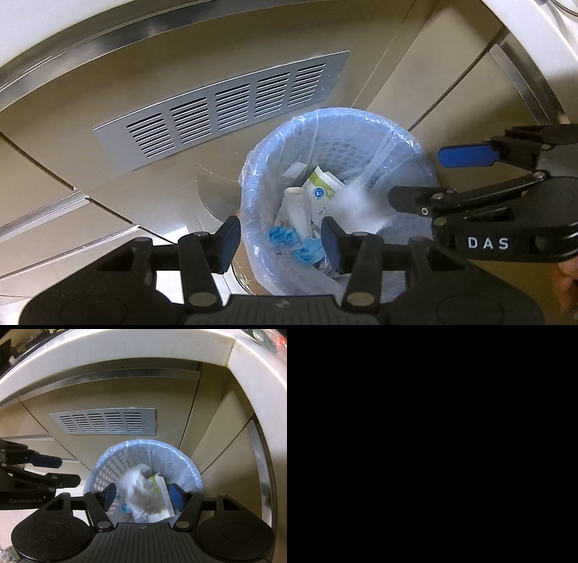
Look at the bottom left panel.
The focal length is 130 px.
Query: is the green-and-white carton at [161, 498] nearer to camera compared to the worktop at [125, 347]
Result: No
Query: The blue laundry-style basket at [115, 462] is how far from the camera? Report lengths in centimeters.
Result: 31.0 cm
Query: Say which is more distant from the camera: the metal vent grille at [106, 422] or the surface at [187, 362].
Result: The metal vent grille at [106, 422]
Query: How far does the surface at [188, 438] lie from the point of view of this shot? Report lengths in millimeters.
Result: 269 mm
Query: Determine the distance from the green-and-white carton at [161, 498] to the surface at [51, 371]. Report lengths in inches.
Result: 14.4 in
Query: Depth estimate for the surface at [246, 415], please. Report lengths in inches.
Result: 4.2 in
